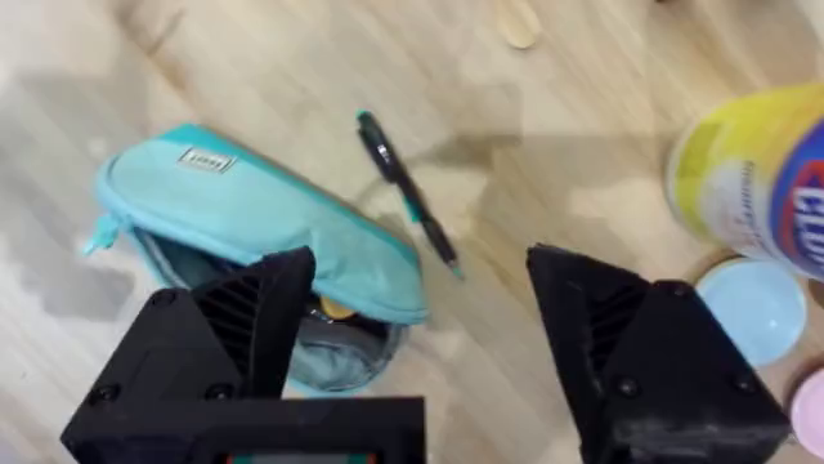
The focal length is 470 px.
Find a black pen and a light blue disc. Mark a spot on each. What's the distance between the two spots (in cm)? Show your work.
Black pen: at (408, 192), depth ~ 35.2 cm
Light blue disc: at (753, 307), depth ~ 34.1 cm
Gap across the image ~ 26.4 cm
Depth gap = 35.2 - 34.1 = 1.1 cm
Straight-line distance = sqrt(gap across the image**2 + depth gap**2) = sqrt(26.4**2 + 1.1**2) = 26.4 cm
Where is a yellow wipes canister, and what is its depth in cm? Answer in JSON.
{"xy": [760, 182], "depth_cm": 23.4}
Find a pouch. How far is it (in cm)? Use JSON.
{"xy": [259, 208], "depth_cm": 28.9}
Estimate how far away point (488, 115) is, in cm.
34.5
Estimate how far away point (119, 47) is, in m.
0.36
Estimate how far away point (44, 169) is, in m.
0.37
